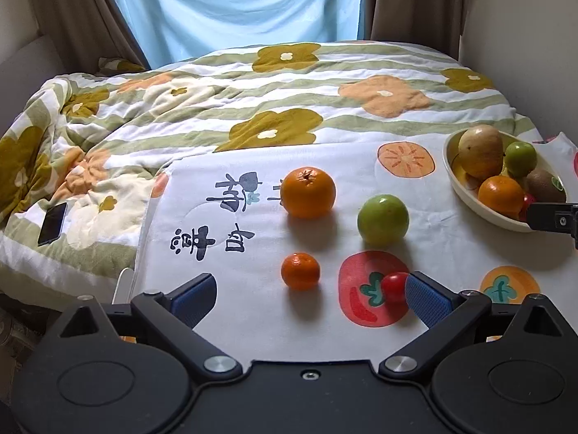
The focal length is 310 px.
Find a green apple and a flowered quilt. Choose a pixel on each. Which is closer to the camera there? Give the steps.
Green apple: at (383, 219), depth ≈ 29.2 cm
Flowered quilt: at (90, 142), depth ≈ 82.4 cm
Comparison: 29.2 < 82.4
Closer: green apple
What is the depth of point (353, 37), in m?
1.510
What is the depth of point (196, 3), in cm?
123.9
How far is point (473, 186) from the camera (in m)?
0.370
